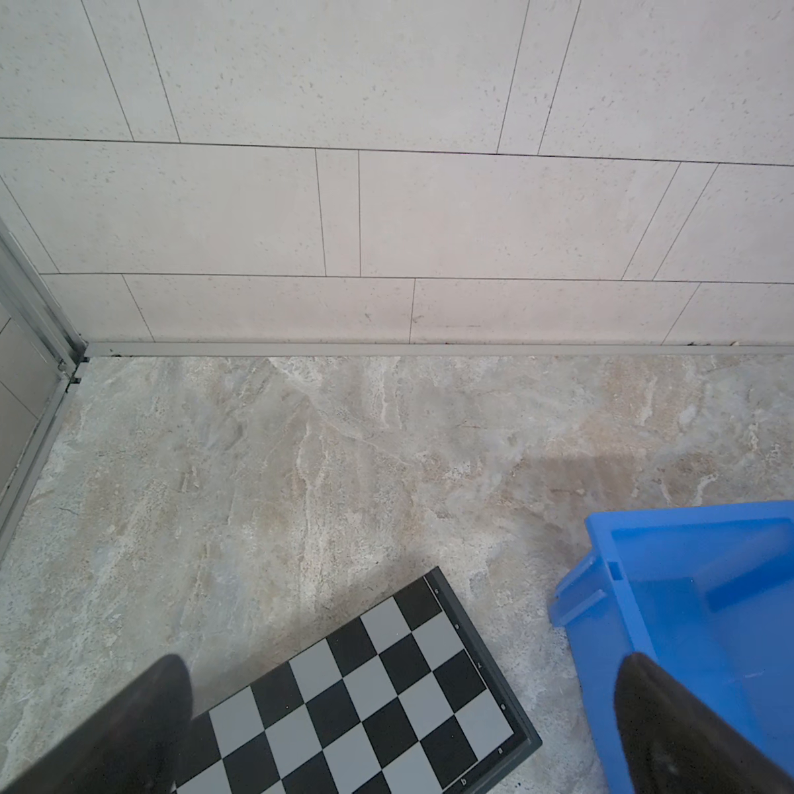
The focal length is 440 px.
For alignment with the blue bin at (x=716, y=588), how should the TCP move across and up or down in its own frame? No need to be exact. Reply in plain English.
To line the gripper up with the blue bin at (x=716, y=588) in its own frame, it should move 0.25 meters right and 0.20 meters down.
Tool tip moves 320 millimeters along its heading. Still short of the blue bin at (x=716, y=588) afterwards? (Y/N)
N.
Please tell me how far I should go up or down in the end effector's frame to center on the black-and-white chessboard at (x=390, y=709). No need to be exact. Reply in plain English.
The TCP, moving up or down in the gripper's frame to center on the black-and-white chessboard at (x=390, y=709), needs to go 0.20 meters down.
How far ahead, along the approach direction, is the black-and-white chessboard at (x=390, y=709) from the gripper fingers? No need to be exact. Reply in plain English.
The fingertips would draw even with the black-and-white chessboard at (x=390, y=709) after a forward move of 0.11 meters.
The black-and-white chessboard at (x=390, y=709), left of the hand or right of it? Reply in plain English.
Horizontally, the black-and-white chessboard at (x=390, y=709) is offset from the gripper to the left.
